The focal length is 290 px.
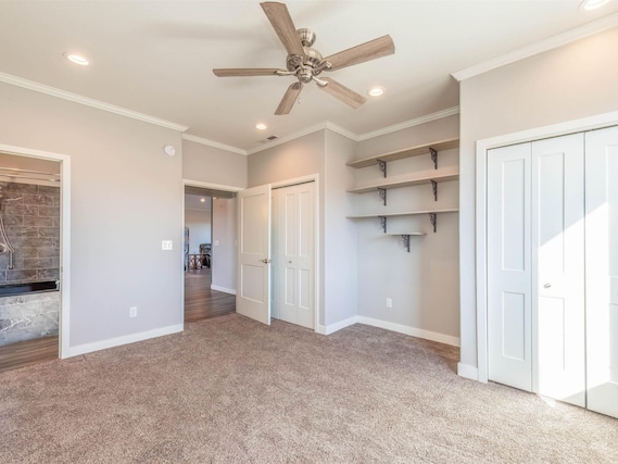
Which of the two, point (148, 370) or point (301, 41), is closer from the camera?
point (301, 41)

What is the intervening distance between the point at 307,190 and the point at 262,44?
6.62 feet

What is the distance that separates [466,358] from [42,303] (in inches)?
194

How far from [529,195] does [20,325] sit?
5.59 m

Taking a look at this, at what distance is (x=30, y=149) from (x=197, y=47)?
203 cm

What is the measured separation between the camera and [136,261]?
352 cm

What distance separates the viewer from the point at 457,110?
3.28 meters

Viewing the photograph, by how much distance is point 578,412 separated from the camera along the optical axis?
6.58 ft

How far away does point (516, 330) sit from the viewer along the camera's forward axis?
233 centimetres

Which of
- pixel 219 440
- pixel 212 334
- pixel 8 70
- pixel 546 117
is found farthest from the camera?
pixel 212 334

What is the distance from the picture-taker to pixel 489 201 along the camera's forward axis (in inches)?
96.2

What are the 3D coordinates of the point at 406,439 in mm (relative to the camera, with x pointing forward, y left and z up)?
(1784, -607, -1283)

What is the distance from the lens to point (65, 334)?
3038mm

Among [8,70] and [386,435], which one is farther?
[8,70]

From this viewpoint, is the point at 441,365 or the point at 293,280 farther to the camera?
the point at 293,280

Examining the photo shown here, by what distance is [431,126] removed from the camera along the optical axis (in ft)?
11.6

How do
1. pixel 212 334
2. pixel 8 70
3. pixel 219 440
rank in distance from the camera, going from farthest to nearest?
pixel 212 334, pixel 8 70, pixel 219 440

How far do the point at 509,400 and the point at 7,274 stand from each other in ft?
20.9

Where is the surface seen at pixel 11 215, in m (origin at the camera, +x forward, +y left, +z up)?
(4.38, 4.36, 0.24)

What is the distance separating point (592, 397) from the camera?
2014 mm

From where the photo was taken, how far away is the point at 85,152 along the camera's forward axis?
126 inches

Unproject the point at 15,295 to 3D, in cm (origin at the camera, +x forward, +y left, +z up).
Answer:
(364, 357, -77)

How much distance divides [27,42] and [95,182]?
1336 millimetres
